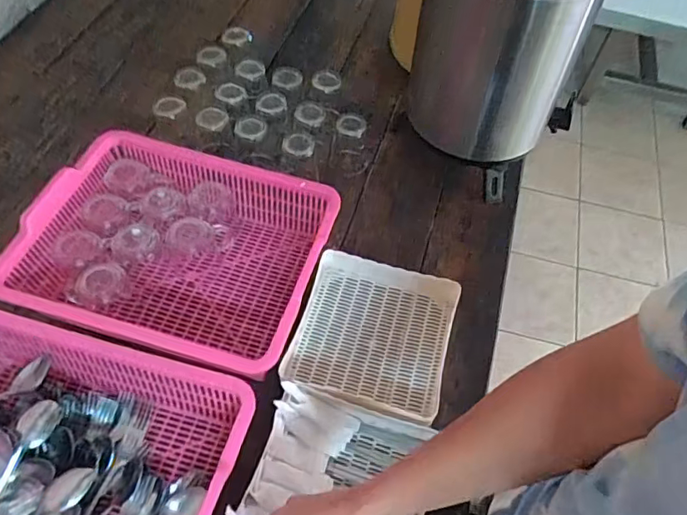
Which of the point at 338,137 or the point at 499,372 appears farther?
the point at 499,372

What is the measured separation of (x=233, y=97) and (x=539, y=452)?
754 millimetres

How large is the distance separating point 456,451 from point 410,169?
57.9 cm

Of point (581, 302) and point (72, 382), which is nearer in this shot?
point (72, 382)

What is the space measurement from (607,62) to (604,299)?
85.7cm

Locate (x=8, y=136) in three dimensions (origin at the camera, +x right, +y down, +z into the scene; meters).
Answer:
(-0.608, -0.221, 1.025)

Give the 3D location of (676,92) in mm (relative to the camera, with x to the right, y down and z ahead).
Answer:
(1253, -620, 1979)

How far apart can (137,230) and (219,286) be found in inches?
5.52

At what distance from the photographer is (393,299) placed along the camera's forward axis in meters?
0.83

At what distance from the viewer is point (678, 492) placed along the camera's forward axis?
269mm

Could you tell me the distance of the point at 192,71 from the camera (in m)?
0.96

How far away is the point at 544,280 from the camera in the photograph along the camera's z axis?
1655 mm

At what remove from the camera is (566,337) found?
62.01 inches

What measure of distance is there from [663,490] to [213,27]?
1263 mm

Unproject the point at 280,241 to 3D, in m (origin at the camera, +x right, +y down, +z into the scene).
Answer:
(-0.101, -0.026, 0.883)

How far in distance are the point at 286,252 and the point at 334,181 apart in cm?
20.4

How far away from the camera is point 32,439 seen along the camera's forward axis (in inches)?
26.17

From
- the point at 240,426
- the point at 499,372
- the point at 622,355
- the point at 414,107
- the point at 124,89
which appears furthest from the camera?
the point at 499,372

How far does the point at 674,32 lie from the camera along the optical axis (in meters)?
1.84

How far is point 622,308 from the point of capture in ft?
5.42

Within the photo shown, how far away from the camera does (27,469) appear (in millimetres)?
633

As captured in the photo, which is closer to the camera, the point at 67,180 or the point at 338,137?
the point at 67,180

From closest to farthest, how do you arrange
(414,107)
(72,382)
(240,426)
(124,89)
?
(240,426)
(72,382)
(124,89)
(414,107)
